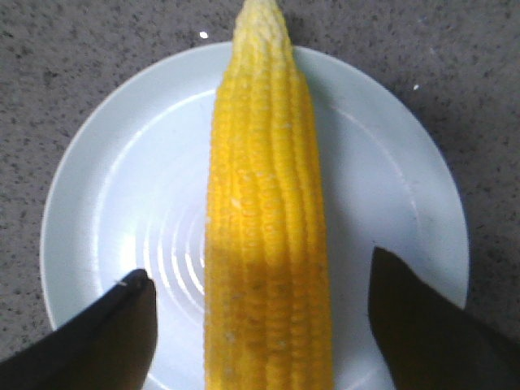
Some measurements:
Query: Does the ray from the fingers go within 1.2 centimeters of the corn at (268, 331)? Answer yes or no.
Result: No.
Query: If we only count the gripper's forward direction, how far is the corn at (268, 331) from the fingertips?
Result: 1.2 centimeters.
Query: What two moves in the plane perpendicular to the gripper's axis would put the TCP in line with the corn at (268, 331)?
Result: 0.1 centimeters right, then 2.3 centimeters down.
